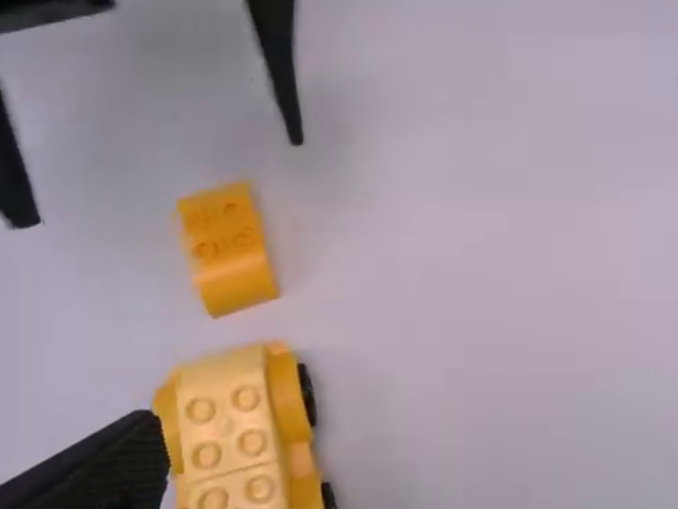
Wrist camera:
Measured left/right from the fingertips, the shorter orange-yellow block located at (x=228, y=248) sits 0.09 m to the left.
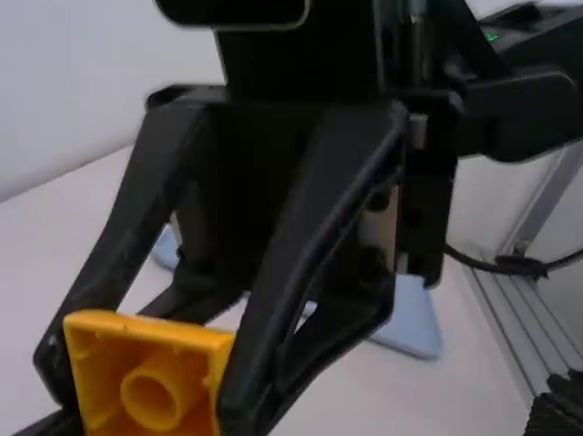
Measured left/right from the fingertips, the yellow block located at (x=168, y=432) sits 0.03 m to the left.
